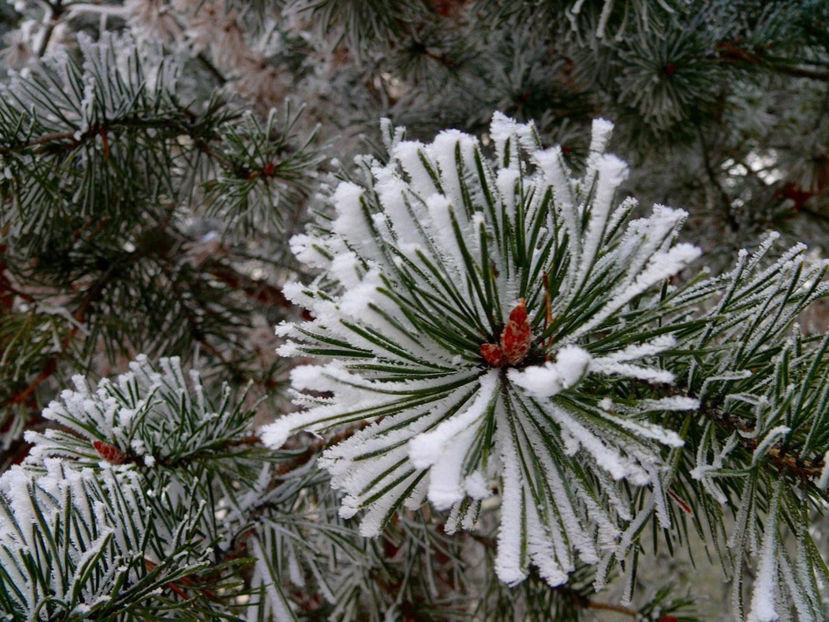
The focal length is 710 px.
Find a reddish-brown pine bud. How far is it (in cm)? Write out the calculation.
Pixel: (516, 335)
Opposite edges: (512, 364), (522, 298)
Apparent size = √((522 - 512)² + (364 - 298)²) = 67 px
Real size ≈ 1.3 cm
Depth = focal length · real size / apparent size = 710 · 1.3 / 67 = 13.8 cm
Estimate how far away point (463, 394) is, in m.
0.142
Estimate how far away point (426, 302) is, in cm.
13.7
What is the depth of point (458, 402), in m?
0.141
